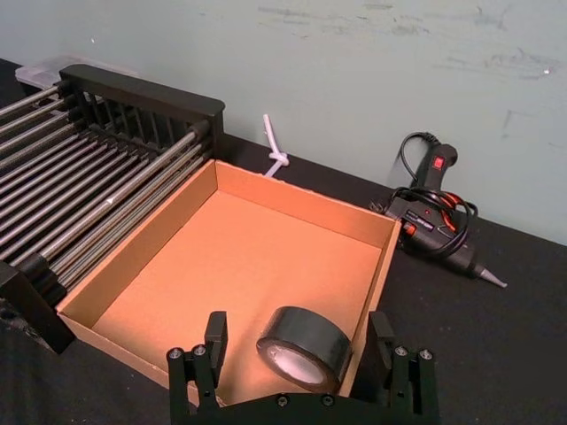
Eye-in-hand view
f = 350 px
### Of the two, the surface at x=494, y=143 and the surface at x=141, y=18, which one is farther back?
surface at x=141, y=18

### Taking depth into account, what's the distance between the surface at x=441, y=96 and the surface at x=293, y=351? In cm, please. No need to be exact. Digits only.
28

### Looking at this photo, what's the depth of the spot at pixel x=305, y=346? In cm, please. No need to be exact. Digits only.
20

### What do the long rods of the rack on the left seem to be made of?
They seem to be made of shiny metal.

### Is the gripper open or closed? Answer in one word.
Open

### Please tell me the depth of the surface at x=293, y=351 as seen from the camera. In cm, please. No need to be exact. Digits only.
21

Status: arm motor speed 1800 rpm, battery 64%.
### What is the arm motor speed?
1800 rpm

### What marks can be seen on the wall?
The wall has faint grey scuffs and smudges on it.

